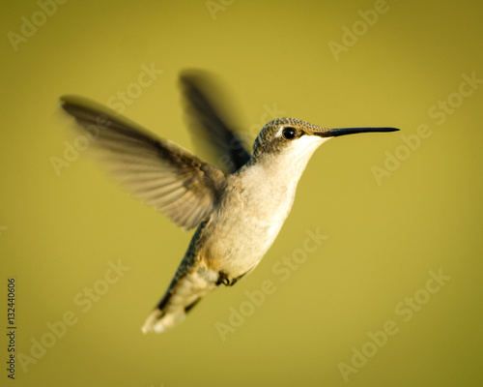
Please report the distance between the lens and the hummingbird located at (209, 188). Report lengths in metres. No need to be exact. Tell me briefly.
0.19 m or so.
